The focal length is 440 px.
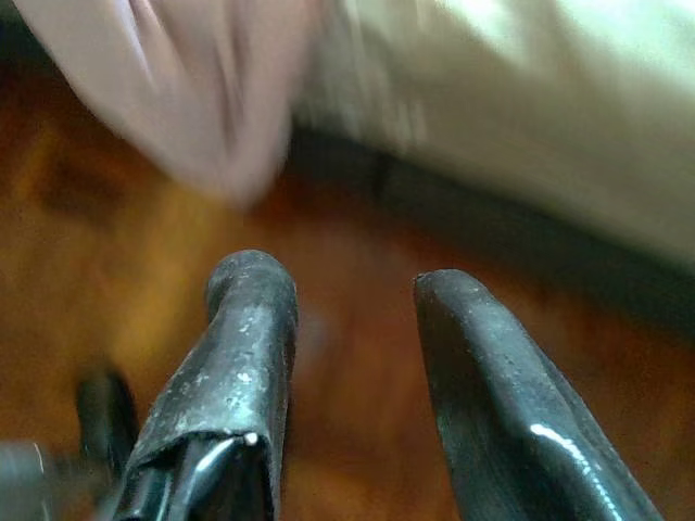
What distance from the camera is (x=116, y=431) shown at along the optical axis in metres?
0.619

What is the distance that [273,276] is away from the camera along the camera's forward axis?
3.43 inches

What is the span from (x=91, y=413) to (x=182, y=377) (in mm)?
704

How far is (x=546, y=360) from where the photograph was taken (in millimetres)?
64

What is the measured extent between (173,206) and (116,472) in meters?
0.381

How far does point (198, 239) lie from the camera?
0.671 m

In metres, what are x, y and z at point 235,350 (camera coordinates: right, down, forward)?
(-0.015, 0.013, 0.062)

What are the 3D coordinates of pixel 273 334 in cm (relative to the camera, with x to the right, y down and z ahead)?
(-1.1, 1.2, 6.8)

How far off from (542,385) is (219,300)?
0.053 metres

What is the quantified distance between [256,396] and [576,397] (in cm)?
4.4

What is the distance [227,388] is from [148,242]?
2.232 feet

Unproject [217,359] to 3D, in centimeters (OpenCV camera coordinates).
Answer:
(-1.7, 1.5, 6.0)

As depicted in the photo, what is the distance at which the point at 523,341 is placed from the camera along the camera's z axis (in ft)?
0.218

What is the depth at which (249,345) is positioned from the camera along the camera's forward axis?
0.063m

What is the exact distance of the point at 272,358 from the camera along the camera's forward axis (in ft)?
0.207

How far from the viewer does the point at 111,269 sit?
0.675m

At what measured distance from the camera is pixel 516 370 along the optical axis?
6.0 centimetres
